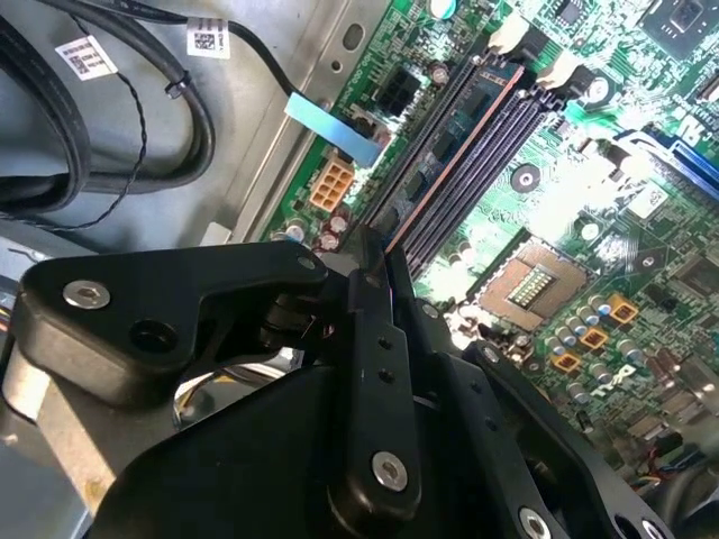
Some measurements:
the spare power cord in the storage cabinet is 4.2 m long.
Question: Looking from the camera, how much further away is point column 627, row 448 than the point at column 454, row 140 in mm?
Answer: 86 millimetres.

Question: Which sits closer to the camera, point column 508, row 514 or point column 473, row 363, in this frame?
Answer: Point column 508, row 514.

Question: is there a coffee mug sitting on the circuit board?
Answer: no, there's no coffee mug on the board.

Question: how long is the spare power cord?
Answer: the spare power cord is 4.2 m long.

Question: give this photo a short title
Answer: robot gripper over a green motherboard

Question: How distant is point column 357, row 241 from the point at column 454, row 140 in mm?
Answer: 55 millimetres.

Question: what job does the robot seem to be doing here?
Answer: it seems to be handling a memory stick at the slots on a computer motherboard.

